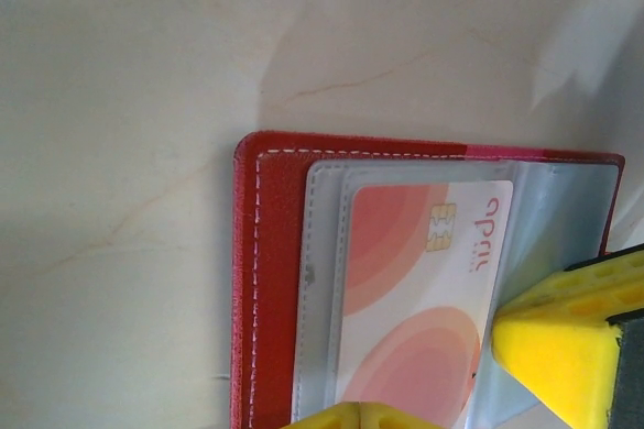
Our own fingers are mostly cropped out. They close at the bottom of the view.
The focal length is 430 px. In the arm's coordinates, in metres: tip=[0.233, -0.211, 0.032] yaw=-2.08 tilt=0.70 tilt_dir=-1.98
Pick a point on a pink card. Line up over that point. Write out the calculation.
Pink card: at (413, 298)
Going straight down, the gripper lands at: (332, 401)
Gap right in the picture ≈ 0.024 m
Gap up in the picture ≈ 0.018 m
Picture right, in the arm's axes = (cos(yaw), sin(yaw)) = (cos(-2.08), sin(-2.08)) = (-0.487, -0.873)
Picture up, in the arm's axes = (-sin(yaw), cos(yaw)) = (0.873, -0.487)
Move = gap right × picture right + gap up × picture up = 0.024 × (-0.487, -0.873) + 0.018 × (0.873, -0.487) = (0.004, -0.030) m
Goal = tip + move = (0.233, -0.211) + (0.004, -0.030) = (0.237, -0.241) m
Distance to move = √(0.004² + (-0.030)²) = 0.030 m
Lined up to begin with (within 0.02 m)? 0.030 ≥ 0.02, so no
